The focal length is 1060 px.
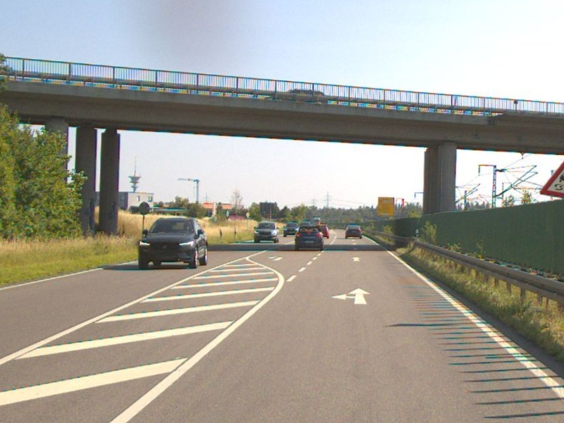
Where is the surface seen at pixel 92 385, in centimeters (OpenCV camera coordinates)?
(-176, 156, 1013)

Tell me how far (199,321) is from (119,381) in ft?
20.3

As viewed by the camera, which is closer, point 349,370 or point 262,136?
point 349,370

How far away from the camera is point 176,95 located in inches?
2340

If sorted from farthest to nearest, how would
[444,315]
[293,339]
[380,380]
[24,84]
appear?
[24,84], [444,315], [293,339], [380,380]

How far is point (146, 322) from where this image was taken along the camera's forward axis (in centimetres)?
1633

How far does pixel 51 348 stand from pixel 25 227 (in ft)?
112

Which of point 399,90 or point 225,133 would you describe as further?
point 225,133

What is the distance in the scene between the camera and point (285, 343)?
44.6 feet

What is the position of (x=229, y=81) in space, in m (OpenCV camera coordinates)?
(-2.95, -7.02, 60.70)

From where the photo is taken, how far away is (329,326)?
15.7 metres

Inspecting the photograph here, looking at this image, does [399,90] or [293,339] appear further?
[399,90]

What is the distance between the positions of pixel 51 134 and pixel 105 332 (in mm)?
45577

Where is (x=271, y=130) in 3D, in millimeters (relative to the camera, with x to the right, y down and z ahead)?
(-601, -4697, 64913)

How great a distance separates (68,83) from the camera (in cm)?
5726

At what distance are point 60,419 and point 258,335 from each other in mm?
6211

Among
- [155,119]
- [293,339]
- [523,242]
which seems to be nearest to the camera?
[293,339]

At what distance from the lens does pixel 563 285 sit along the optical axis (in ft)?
49.6

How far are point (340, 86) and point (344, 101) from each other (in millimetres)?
1792

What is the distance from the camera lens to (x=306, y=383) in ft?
33.4

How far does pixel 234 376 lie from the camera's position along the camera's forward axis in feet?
34.7

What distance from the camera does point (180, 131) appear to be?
7365 cm

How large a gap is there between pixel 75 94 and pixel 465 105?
973 inches
